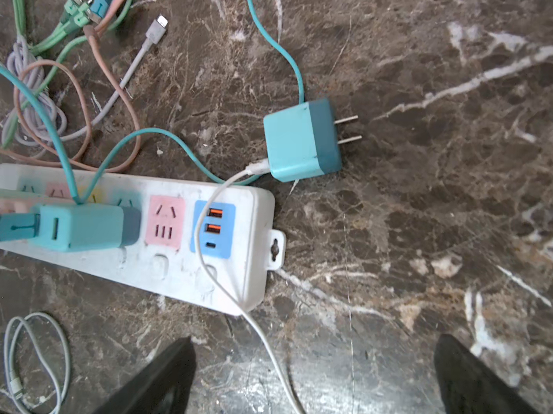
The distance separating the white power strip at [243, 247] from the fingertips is eighty-eight millimetres.
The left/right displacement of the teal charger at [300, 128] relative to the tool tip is six millimetres to the left.
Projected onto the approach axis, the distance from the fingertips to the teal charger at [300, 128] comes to one hundred two millimetres.
